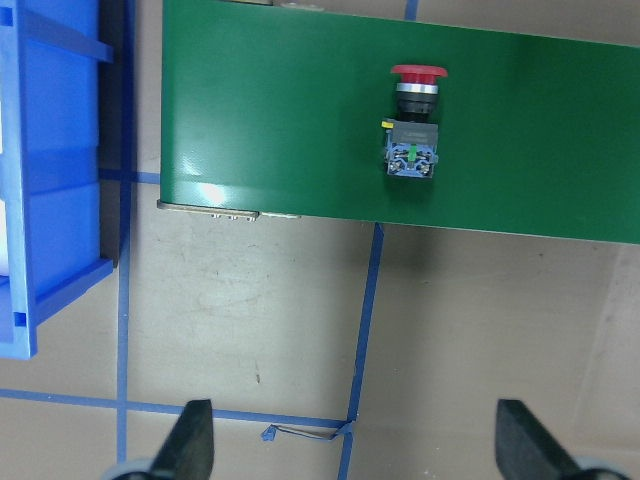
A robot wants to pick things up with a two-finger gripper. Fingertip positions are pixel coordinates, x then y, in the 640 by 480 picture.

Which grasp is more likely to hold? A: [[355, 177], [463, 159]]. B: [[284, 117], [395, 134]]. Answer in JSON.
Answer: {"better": "A", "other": "finger_hits_object"}

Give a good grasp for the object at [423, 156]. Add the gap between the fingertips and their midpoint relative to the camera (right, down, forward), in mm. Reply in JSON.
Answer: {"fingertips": [[370, 146], [447, 151]], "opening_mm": 60, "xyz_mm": [66, -71, 352]}

